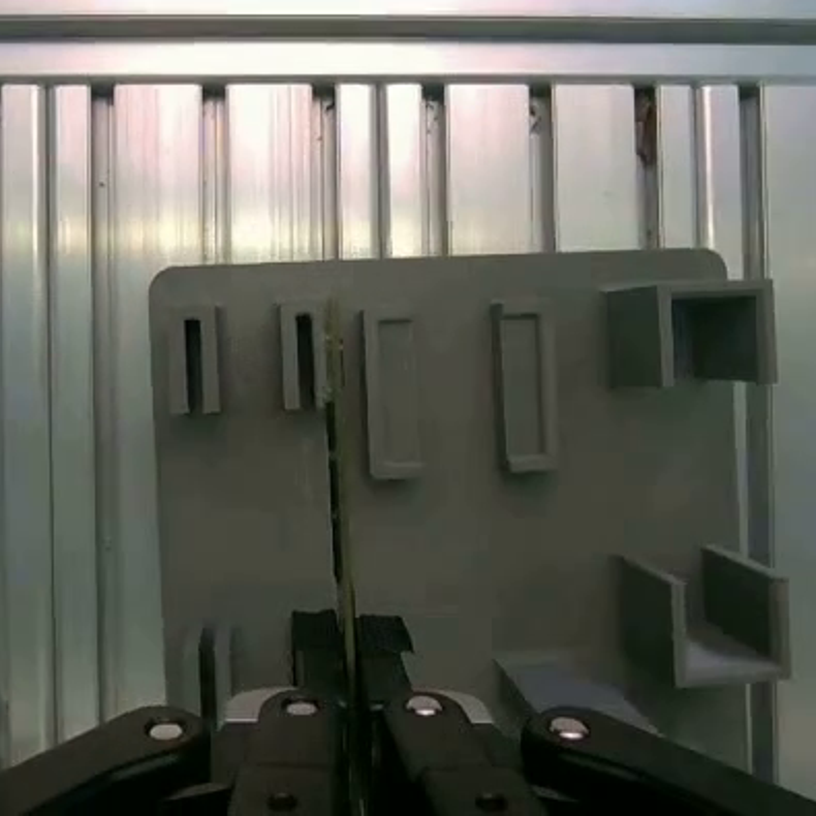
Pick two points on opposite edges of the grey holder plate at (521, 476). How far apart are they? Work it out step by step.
True size ≈ 20.4 cm
Edge pixels: (160, 522), (736, 501)
Size in pixels = √((736 - 160)² + (522 - 501)²) = 576 px
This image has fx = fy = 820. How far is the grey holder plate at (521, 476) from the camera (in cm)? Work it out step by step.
Distance = focal length · true size / size in pixels = 820 · 20.4 / 576 = 29.0 cm
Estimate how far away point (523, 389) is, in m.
0.280
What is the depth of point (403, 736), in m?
0.107
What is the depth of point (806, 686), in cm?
29.8
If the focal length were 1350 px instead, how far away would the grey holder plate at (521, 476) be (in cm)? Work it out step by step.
Distance = focal length · true size / size in pixels = 1350 · 20.4 / 576 = 47.8 cm
